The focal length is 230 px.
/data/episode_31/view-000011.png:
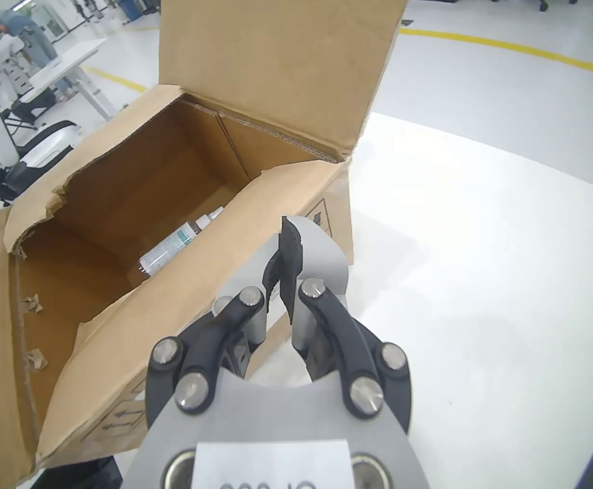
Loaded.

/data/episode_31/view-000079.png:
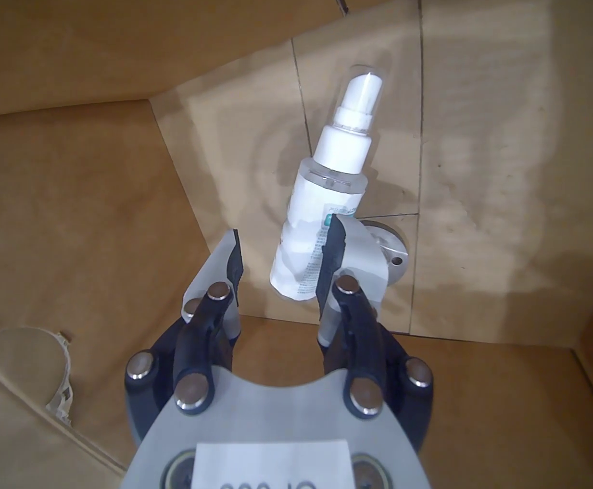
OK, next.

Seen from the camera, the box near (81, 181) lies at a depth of 0.118 m.
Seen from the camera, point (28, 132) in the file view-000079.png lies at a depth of 0.094 m.
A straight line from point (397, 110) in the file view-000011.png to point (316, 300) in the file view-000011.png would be 1.511 m long.
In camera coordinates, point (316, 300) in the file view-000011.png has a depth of 0.081 m.
